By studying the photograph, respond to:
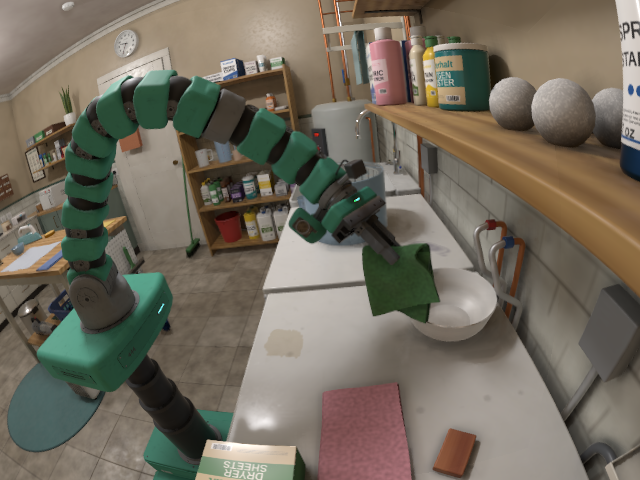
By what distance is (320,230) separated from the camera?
0.52 metres

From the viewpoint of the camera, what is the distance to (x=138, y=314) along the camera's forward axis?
24.60 inches

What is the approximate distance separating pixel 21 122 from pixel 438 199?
195.50 inches

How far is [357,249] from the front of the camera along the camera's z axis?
0.92 meters

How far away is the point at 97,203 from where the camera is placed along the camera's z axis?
0.53 m

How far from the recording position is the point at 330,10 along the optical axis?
2146 mm

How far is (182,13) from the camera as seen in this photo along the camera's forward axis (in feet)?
7.02

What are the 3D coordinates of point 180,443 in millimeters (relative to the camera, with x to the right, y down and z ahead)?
(-477, 697, 816)

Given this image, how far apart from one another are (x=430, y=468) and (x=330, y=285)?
51.6 cm

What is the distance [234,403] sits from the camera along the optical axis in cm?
138.8

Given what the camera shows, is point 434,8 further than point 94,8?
No

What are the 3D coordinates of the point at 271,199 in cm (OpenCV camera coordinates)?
(-42.1, -35.2, 263.2)

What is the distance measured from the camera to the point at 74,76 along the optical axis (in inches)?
92.67

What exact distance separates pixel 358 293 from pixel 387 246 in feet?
0.86

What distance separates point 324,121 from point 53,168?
3.57 meters

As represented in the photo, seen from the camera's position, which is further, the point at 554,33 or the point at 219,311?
the point at 219,311

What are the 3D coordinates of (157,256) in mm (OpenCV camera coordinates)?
(-1830, 186, 3130)

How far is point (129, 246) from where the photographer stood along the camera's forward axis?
1.70 m

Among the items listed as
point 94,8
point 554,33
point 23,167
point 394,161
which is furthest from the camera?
point 23,167

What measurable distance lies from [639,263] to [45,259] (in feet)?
6.81

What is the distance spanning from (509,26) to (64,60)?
4157mm

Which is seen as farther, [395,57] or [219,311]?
[219,311]

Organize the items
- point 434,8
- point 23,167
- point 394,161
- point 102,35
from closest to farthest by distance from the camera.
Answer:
point 434,8 < point 394,161 < point 102,35 < point 23,167
